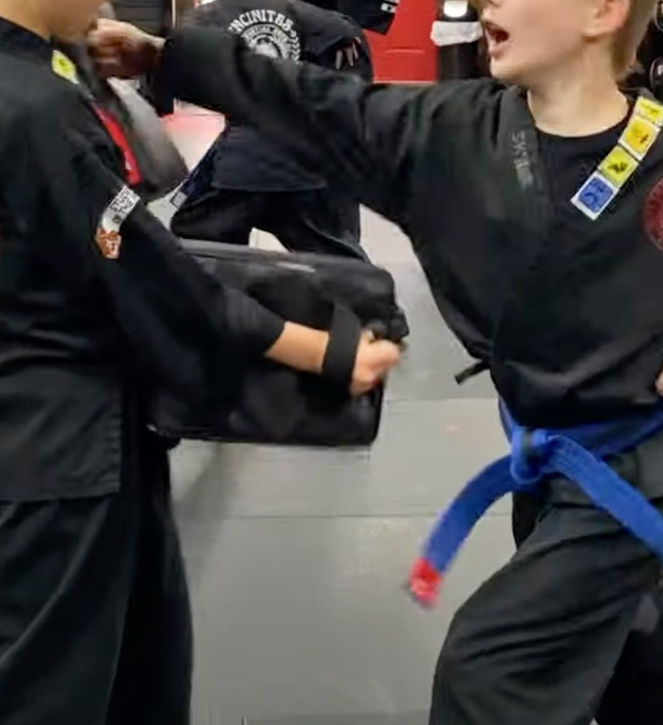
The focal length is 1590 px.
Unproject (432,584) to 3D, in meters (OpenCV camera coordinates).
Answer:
(0.12, 0.27, 1.94)

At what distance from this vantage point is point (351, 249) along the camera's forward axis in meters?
4.29

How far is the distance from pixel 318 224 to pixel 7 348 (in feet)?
8.48

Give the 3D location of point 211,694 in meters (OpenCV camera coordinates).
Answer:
(-0.20, 0.56, 2.71)

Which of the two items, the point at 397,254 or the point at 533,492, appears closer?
the point at 533,492

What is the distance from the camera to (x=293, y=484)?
12.3 feet

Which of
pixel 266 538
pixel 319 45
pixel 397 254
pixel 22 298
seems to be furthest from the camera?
pixel 397 254

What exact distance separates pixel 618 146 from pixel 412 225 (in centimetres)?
28

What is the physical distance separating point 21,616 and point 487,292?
2.15 feet

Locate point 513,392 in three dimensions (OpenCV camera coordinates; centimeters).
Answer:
(21, 4, 187)

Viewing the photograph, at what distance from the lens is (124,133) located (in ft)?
5.84

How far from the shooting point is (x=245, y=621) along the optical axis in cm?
301

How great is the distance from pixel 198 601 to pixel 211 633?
16 cm

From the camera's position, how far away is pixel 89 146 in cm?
165

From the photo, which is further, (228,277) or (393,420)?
(393,420)

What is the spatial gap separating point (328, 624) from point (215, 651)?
9.2 inches

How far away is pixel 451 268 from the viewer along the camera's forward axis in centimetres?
191

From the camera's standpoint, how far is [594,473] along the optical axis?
182cm

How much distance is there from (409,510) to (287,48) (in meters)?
1.33

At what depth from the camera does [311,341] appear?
5.77 ft

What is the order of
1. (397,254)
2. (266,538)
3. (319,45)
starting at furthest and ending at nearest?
(397,254) → (319,45) → (266,538)

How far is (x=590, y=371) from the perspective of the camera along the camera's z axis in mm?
1822
